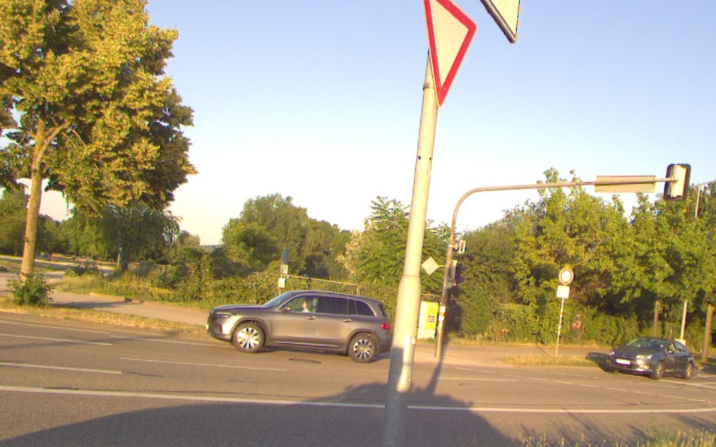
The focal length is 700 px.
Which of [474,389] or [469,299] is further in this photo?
[469,299]

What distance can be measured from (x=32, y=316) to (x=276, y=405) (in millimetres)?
12182

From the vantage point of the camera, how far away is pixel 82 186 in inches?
806

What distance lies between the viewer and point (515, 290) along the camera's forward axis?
3913 cm

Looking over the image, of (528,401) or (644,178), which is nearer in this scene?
(528,401)

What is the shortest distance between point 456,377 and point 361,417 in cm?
780

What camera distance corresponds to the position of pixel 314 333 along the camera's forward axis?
17082 millimetres

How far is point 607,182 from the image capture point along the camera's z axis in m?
19.4

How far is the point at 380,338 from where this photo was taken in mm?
17596

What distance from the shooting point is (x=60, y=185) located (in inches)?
816

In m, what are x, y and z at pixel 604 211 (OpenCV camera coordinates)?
(12.97, -0.66, 35.69)

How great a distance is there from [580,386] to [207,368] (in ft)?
32.9

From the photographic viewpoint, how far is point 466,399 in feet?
40.1

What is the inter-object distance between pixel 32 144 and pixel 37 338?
1070cm

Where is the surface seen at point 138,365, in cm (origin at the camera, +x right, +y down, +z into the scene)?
(-368, 235, 1208)

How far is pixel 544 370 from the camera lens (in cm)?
2263

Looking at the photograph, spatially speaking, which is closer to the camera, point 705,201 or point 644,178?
point 644,178

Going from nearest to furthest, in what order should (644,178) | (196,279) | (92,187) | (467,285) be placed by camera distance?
1. (644,178)
2. (92,187)
3. (467,285)
4. (196,279)

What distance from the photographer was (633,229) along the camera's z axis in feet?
110

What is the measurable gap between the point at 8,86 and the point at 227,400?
13.8 metres

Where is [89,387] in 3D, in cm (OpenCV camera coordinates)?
(-341, 204, 916)

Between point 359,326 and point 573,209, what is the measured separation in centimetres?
1854

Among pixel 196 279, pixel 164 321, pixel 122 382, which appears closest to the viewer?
pixel 122 382
